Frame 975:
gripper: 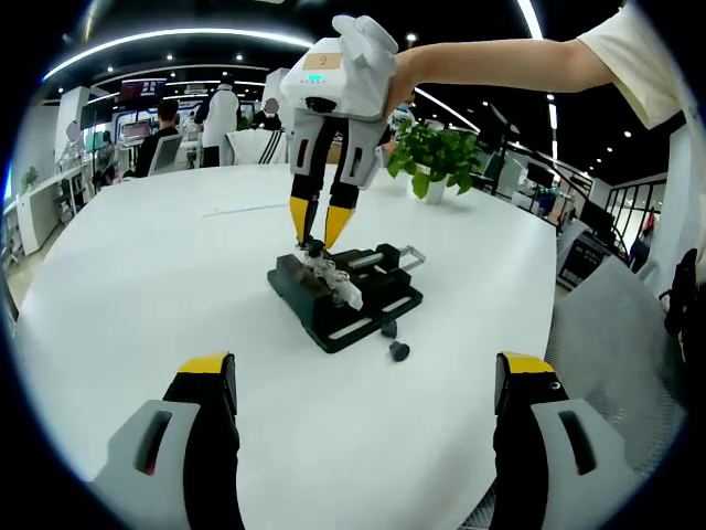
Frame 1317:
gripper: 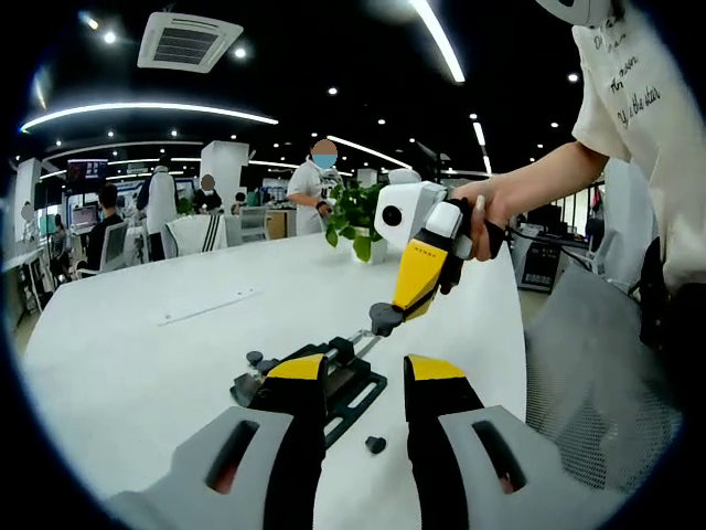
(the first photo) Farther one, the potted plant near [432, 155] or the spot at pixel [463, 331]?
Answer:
The potted plant near [432, 155]
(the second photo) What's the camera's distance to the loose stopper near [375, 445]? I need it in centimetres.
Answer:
16.2 cm
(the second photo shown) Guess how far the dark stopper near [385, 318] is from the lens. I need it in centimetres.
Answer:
12.0 cm
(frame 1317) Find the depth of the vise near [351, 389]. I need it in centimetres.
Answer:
23.9 cm
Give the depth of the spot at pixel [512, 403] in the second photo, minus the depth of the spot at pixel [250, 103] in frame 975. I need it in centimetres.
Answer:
-384.1 cm
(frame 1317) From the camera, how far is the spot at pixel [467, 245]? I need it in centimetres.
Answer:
17.7 cm
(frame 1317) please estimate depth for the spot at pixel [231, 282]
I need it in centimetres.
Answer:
58.0 cm
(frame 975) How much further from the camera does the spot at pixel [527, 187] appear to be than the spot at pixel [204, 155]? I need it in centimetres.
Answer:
249.1 cm
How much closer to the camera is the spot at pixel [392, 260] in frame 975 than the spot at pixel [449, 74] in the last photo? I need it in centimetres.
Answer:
187.0 cm
